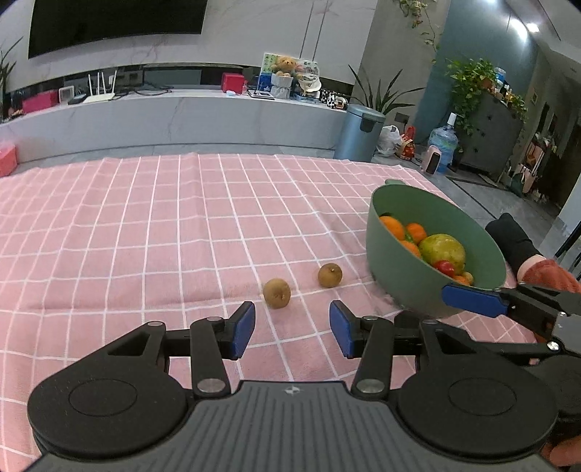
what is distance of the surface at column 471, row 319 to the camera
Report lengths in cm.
Approx. 29.0cm.

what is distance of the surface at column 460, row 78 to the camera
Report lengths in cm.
Approx. 180.7cm.

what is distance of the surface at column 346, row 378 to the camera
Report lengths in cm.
Approx. 20.9cm.

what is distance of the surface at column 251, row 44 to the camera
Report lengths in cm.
Approx. 140.3cm.

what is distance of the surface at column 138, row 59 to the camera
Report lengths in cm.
Approx. 120.8cm.

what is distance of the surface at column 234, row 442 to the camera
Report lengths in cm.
Approx. 4.5cm.

